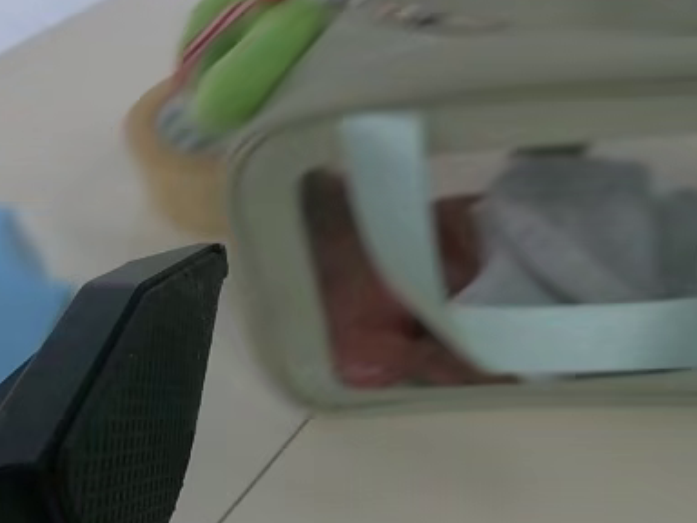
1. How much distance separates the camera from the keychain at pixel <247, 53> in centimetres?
23.6 centimeters.
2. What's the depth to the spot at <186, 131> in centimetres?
39.7 centimeters.
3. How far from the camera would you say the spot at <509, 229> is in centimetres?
26.9 centimeters.
